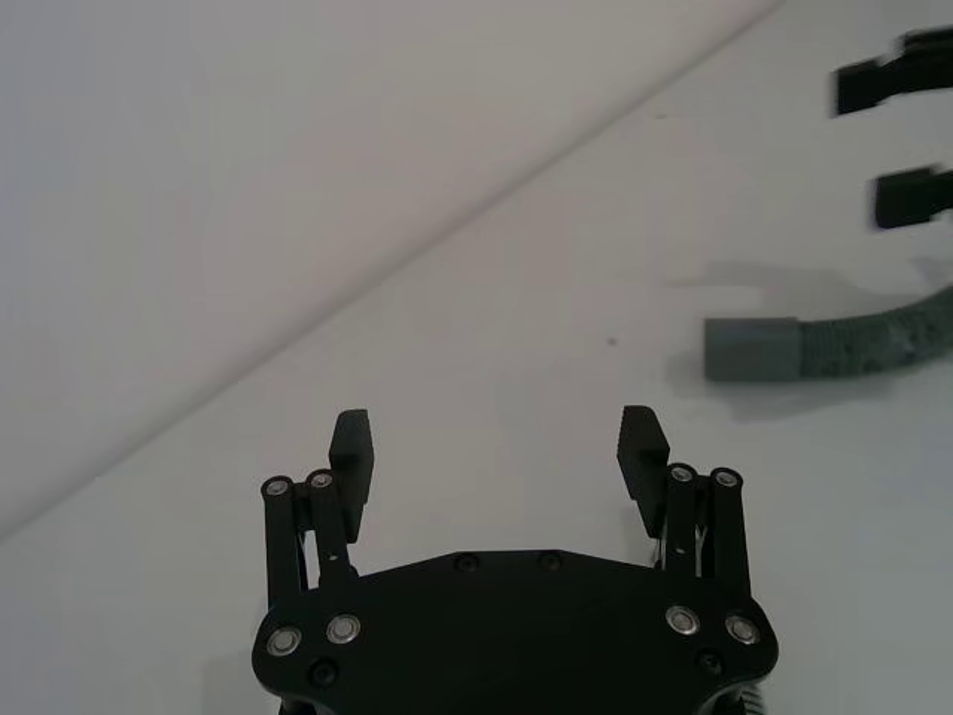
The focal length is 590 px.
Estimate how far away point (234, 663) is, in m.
0.191
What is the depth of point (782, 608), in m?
0.187
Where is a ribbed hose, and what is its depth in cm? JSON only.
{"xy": [904, 335], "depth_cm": 23.6}
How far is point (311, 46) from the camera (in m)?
0.295
